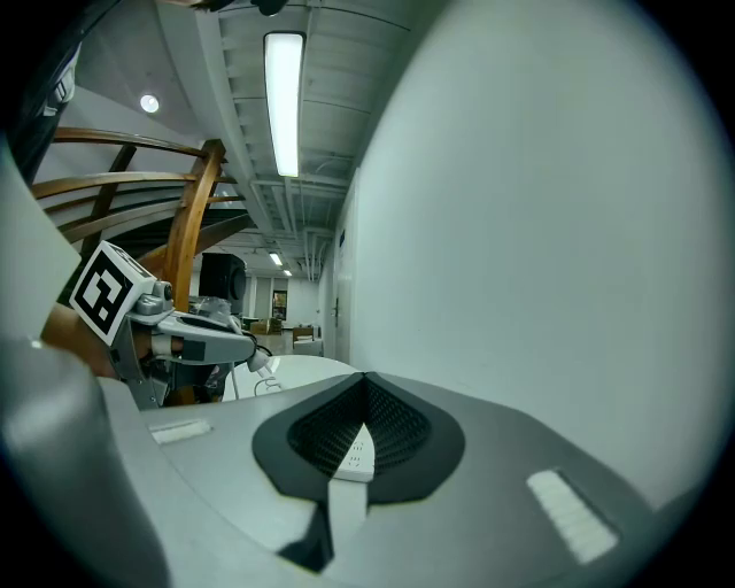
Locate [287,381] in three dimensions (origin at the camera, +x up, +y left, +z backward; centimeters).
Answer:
(-35.3, 30.5, -59.5)

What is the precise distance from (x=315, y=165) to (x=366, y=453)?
210.6 cm

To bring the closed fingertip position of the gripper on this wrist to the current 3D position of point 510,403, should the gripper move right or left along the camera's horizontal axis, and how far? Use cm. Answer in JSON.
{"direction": "right", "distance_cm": 22.1}

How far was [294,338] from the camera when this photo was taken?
4.235 m

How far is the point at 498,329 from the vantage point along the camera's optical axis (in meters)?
0.230

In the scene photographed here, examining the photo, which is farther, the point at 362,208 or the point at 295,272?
the point at 295,272

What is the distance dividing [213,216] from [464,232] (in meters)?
3.627

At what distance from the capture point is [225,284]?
75.20 inches

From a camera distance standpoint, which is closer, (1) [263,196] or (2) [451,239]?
(2) [451,239]

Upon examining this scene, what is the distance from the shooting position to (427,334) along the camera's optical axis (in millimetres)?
404

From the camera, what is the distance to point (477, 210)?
0.885 ft

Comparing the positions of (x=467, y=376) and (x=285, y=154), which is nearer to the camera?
(x=467, y=376)

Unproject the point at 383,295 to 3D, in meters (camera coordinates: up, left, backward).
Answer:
(-0.020, -0.064, -0.677)

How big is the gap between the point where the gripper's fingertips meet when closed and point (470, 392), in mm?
284

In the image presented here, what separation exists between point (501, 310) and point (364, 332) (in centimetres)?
71.4

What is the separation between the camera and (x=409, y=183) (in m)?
0.494

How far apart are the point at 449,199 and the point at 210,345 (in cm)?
46.0

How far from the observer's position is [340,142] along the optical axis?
1.270 metres

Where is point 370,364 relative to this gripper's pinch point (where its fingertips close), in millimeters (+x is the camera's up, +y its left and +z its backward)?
(-295, -25, -673)

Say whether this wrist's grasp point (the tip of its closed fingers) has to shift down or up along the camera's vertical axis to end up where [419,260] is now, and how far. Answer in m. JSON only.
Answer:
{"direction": "up", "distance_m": 0.134}

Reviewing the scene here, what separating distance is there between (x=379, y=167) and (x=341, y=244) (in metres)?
1.082

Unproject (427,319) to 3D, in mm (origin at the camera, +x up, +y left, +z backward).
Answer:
(-72, -149, -409)

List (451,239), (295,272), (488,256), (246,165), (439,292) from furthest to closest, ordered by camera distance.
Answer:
(295,272) > (246,165) > (439,292) > (451,239) > (488,256)

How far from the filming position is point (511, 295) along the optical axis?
213 millimetres

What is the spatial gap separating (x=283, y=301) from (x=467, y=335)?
4.940 m

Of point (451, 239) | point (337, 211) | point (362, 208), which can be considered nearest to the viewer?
point (451, 239)

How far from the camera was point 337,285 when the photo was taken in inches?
76.62
